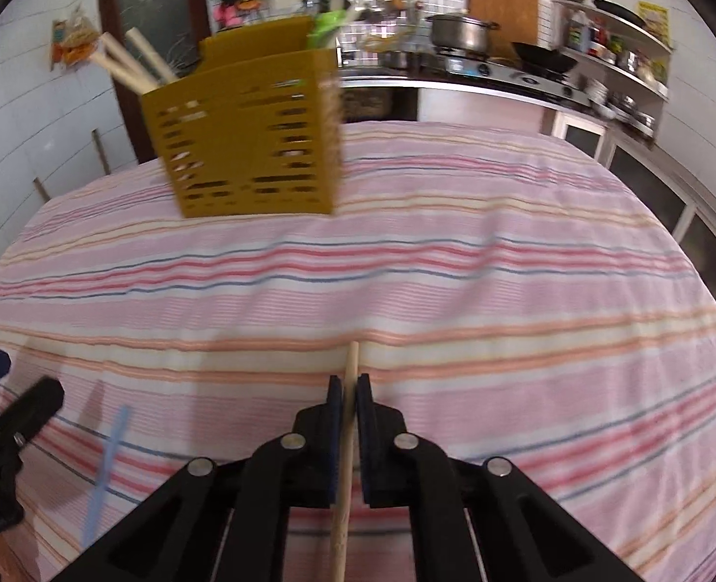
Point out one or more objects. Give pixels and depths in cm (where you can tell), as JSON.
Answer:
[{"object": "blue utensil", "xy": [102, 473]}, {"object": "green utensil", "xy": [328, 23]}, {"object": "wooden stick", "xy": [346, 467], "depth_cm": 10.4}]

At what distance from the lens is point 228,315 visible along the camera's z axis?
0.533 ft

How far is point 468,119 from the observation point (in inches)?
35.85

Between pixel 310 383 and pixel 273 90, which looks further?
pixel 273 90

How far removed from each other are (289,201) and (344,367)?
14.9cm

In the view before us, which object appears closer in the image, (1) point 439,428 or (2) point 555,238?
(1) point 439,428

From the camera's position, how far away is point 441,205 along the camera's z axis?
22.8 cm

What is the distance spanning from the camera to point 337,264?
186 mm

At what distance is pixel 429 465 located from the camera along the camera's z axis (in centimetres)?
6.1

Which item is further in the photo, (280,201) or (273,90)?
(280,201)

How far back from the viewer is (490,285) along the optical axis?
0.169m

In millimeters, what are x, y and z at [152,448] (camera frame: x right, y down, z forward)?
(-100, 76, 108)

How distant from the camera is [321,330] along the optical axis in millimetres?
154

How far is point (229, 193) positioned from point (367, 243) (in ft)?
0.418

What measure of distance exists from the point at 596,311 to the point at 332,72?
243 mm

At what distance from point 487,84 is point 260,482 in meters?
1.191

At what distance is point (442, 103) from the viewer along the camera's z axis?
0.855 metres

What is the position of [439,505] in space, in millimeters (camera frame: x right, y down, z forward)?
(17, 43, 48)
